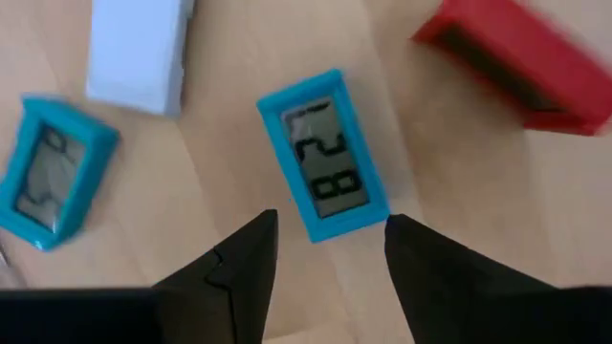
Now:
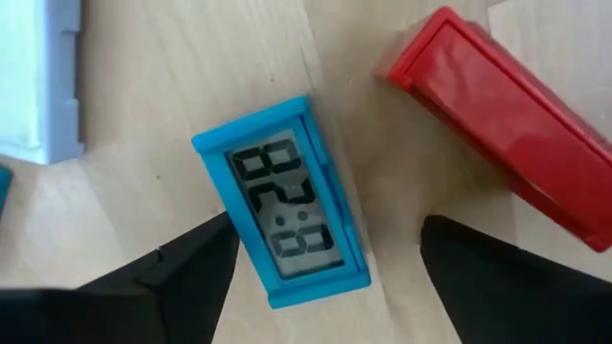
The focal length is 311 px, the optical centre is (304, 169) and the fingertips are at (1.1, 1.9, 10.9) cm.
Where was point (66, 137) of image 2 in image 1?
[174, 98]
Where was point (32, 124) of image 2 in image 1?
[155, 86]
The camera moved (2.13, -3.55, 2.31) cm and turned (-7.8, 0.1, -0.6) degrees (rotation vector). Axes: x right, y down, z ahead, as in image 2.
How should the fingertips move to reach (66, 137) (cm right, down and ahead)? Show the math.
Same point in image 1: (174, 98)
Lens distortion: small
With the camera's turn undone = (174, 98) rotated by (7.8, -0.1, 0.6) degrees = (169, 50)
Parallax in x = 169 - 66 = 103 px
Pixels from centre = 169 - 304 = -135 px
Depth = (focal length * move right - pixels from centre * move ahead) / parallax = (311 * 2.13 - (-135) * 2.31) / 103 = (662.43 - (-311.85)) / 103 = 974.28 / 103 = 9.5 cm
Right of the camera = (x - centre x) * depth / focal length = (66 - 304) * 9.5 / 311 = -7.3 cm
Down from the camera = (y - centre y) * depth / focal length = (137 - 169) * 9.5 / 311 = -1.0 cm
From the fingertips = (right, down, depth) - fingertips = (-7.3, -1.0, 9.5) - (1.1, 1.9, 10.9) = (-8.4, -2.9, -1.4) cm
Is that point where the fingertips would close? no
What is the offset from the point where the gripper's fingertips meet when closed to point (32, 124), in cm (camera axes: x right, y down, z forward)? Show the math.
Same point in image 1: (155, 86)
Lens distortion: small
With the camera's turn undone = (155, 86) rotated by (7.8, -0.1, 0.6) degrees = (148, 37)
Parallax in x = 148 - 32 = 116 px
Pixels from centre = 148 - 304 = -156 px
Depth = (focal length * move right - pixels from centre * move ahead) / parallax = (311 * 2.13 - (-156) * 2.31) / 116 = (662.43 - (-360.36)) / 116 = 1022.79 / 116 = 8.8 cm
Right of the camera = (x - centre x) * depth / focal length = (32 - 304) * 8.8 / 311 = -7.7 cm
Down from the camera = (y - centre y) * depth / focal length = (124 - 169) * 8.8 / 311 = -1.3 cm
From the fingertips = (right, down, depth) - fingertips = (-7.7, -1.3, 8.8) - (1.1, 1.9, 10.9) = (-8.8, -3.2, -2.1) cm
Is that point where the fingertips would close? no
